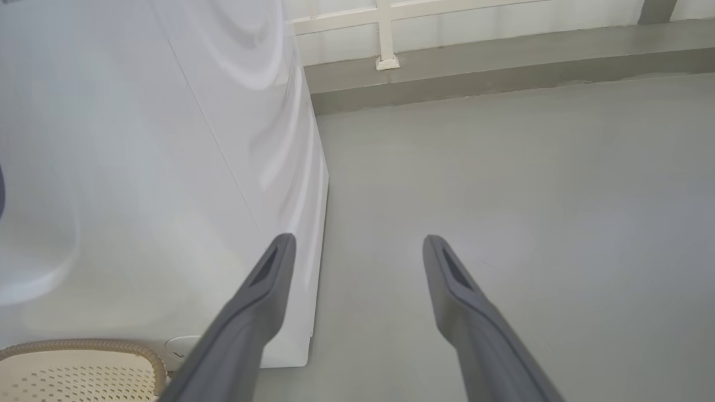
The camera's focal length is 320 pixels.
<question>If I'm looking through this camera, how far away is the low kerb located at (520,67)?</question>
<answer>98.4 cm.</answer>
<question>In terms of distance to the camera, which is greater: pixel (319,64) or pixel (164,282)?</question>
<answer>Pixel (319,64).</answer>
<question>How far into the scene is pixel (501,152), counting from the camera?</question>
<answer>78.3 cm.</answer>
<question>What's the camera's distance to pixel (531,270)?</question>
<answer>51.3 cm.</answer>
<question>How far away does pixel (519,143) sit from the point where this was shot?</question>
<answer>79.9 cm.</answer>
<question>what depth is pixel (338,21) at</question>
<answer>105.5 cm.</answer>
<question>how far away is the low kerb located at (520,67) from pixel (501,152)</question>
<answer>37.5 cm.</answer>
